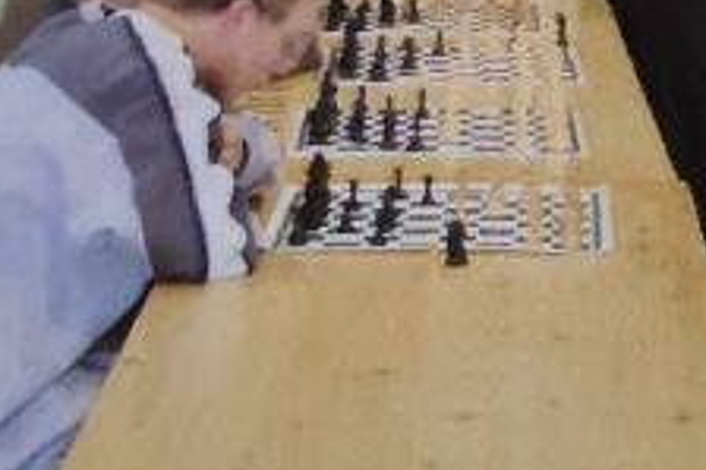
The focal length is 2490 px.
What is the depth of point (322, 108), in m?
3.354
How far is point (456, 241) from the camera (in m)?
2.692
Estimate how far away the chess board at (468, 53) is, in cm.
387.9
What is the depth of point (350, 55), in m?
3.776
